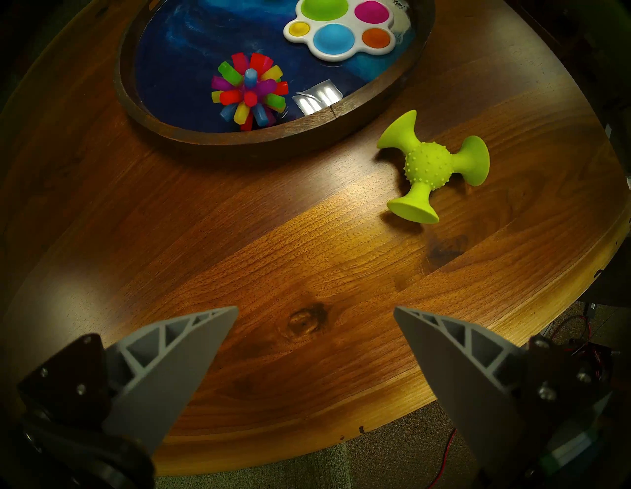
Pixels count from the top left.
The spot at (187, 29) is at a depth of 27.3 cm.
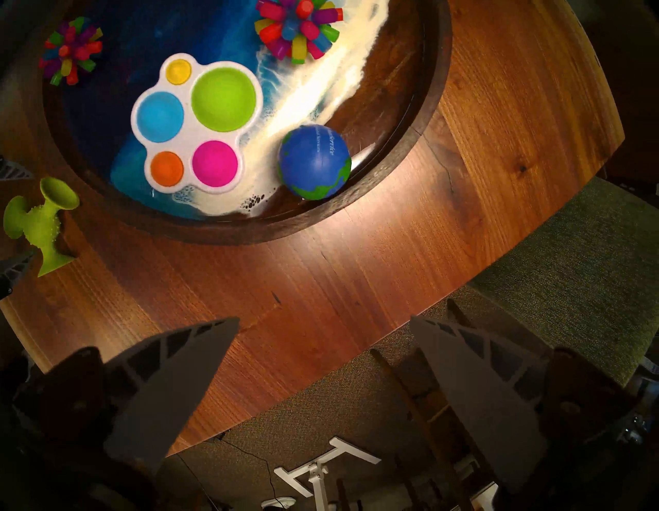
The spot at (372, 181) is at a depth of 23.1 cm.
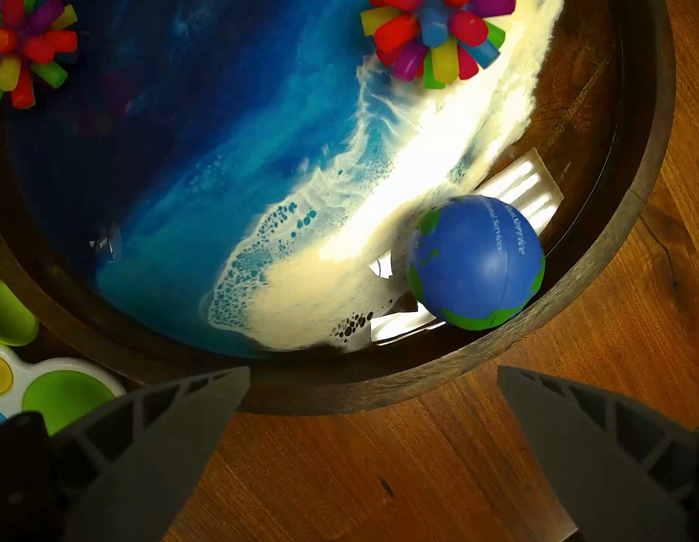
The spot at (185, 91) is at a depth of 20.1 cm.
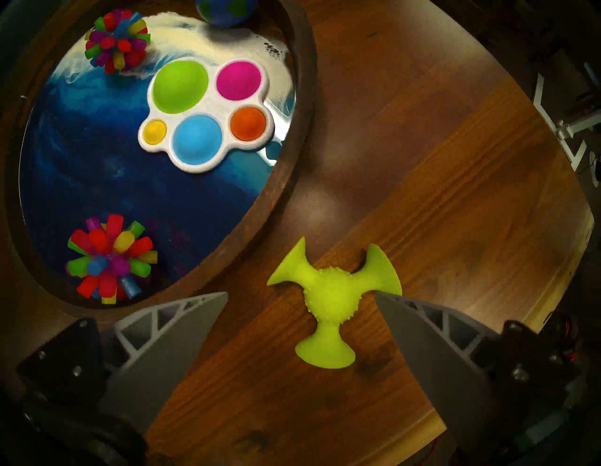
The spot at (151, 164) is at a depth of 21.0 cm.
